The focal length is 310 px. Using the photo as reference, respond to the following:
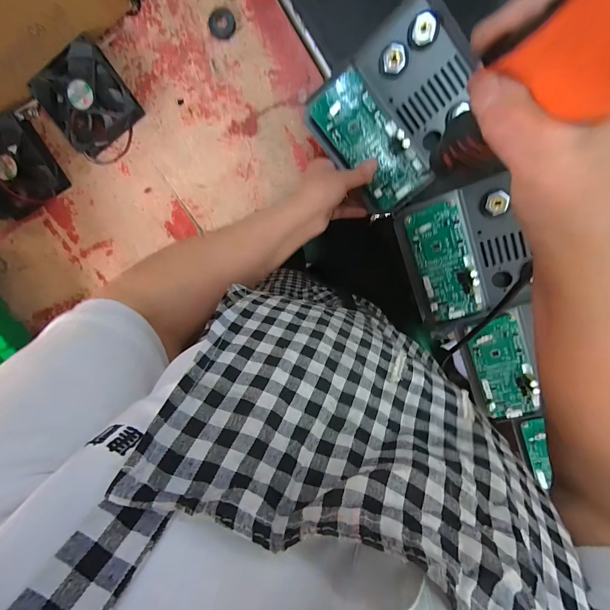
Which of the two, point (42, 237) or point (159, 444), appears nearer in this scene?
point (159, 444)

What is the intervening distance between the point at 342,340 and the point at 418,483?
8.8 cm

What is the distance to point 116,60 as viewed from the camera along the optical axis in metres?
0.372

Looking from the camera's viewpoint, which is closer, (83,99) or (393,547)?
(393,547)

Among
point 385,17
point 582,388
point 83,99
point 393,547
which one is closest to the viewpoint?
point 393,547

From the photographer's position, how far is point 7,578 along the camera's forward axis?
0.094m

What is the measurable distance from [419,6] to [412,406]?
15.06 inches

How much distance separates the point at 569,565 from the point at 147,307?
0.290 m

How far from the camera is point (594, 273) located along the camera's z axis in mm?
158

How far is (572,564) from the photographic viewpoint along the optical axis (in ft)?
0.497

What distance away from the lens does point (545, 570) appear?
14.2 cm

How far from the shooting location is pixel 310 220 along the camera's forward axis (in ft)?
1.047

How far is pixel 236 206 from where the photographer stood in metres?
0.406

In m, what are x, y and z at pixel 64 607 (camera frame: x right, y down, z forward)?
(-0.073, 0.091, 0.094)

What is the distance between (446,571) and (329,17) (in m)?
0.476

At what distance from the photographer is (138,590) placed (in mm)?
103

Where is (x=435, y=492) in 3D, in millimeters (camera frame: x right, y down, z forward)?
(56, 80, 133)

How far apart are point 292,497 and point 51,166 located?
0.473 m

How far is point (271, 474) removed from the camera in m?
0.136

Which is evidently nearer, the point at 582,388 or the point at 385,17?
the point at 582,388

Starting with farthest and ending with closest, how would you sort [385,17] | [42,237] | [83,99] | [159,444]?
1. [42,237]
2. [83,99]
3. [385,17]
4. [159,444]

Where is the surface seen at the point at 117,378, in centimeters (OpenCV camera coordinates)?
(-11.2, 4.4, 18.7)

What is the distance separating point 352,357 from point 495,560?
106 mm
